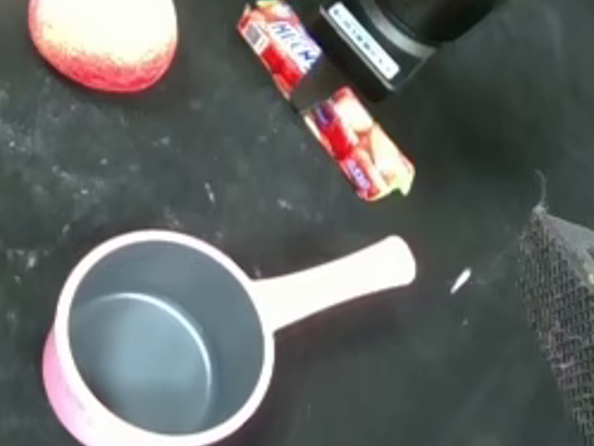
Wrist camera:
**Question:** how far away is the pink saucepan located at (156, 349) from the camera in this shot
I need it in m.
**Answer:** It's roughly 0.342 m from the lens.

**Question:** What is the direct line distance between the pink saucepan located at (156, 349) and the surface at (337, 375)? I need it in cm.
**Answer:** About 9.3 cm apart.

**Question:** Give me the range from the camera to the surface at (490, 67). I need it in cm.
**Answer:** Roughly 53.7 cm.

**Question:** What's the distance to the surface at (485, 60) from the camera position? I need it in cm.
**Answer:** It's about 53.8 cm away.

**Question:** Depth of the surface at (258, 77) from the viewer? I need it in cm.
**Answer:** Maybe 44.5 cm.

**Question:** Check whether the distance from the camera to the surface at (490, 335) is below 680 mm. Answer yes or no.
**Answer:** Yes

